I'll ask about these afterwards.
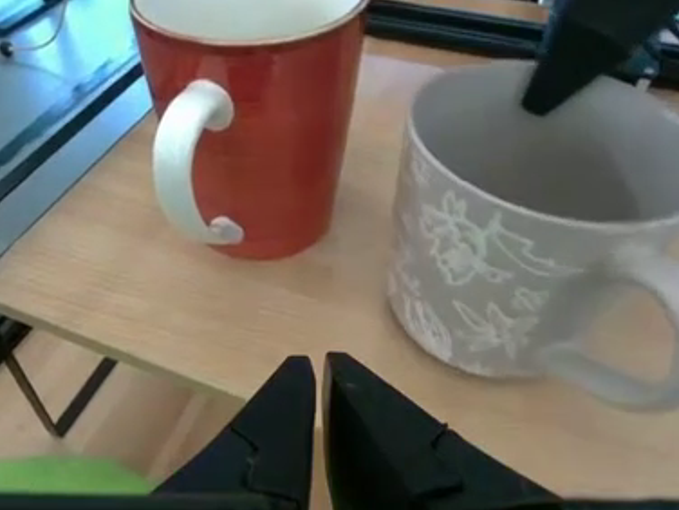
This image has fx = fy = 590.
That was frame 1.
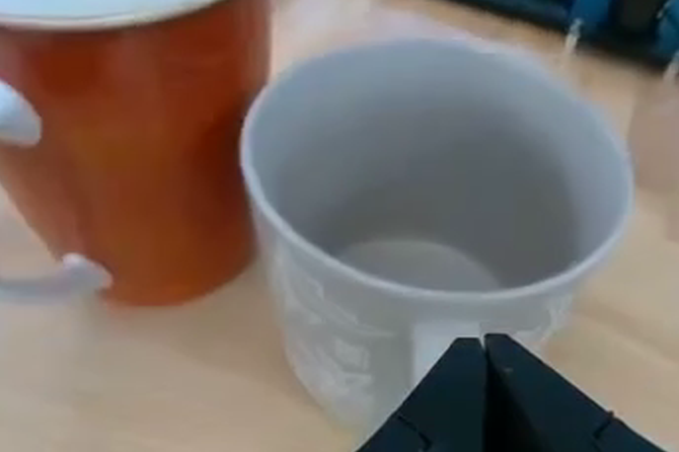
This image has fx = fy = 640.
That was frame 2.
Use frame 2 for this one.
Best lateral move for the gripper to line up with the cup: left.
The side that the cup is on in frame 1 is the right.
